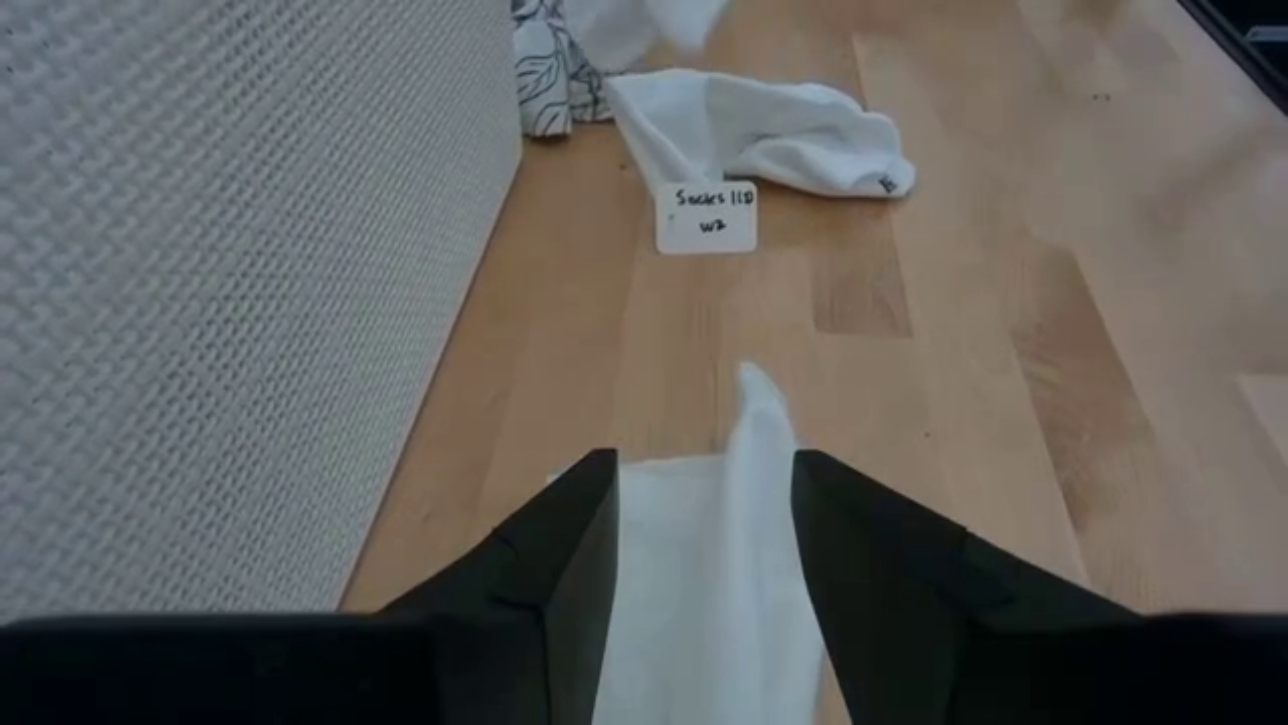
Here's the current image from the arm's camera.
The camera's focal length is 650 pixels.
How wide is the paper tag, for grasping purposes (metres)? Answer: 0.033
Along its longest axis, how long is the paper tag (metres)? Answer: 0.048
The paper tag at pixel (709, 216) from the white garment at pixel (705, 587), distance (metres)? Answer: 0.184
